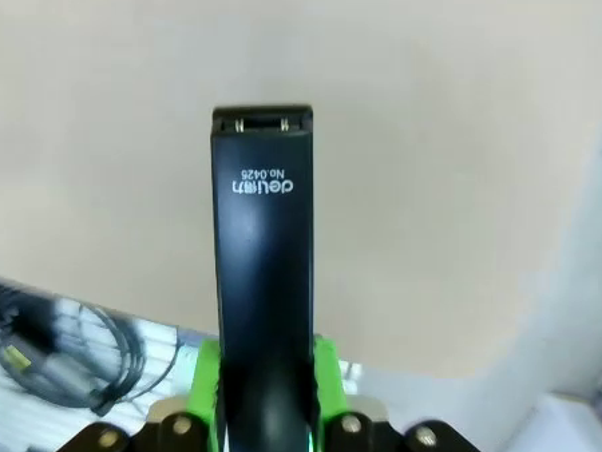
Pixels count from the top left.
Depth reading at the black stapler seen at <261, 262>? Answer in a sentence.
The photo places the black stapler seen at <261, 262> at a depth of 12.0 cm.
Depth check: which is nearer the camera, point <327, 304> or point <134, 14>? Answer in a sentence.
Point <327, 304> and point <134, 14> differ in depth, and the closer of them is point <134, 14>.
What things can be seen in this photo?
There is a black deli stapler, green gripper fingers with dark screwed parts, a pale beige surface, and some dark cables with a dark adapter-like object.
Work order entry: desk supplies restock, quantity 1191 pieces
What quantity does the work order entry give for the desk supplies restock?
1191 pieces
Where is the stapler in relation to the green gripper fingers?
The stapler is between the two green gripper fingers.
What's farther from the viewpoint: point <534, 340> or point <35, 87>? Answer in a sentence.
Out of point <534, 340> and point <35, 87>, the one further from the camera is point <534, 340>.
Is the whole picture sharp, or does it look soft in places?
The picture is a bit soft, with the background looking blurrier than the writing in the middle.
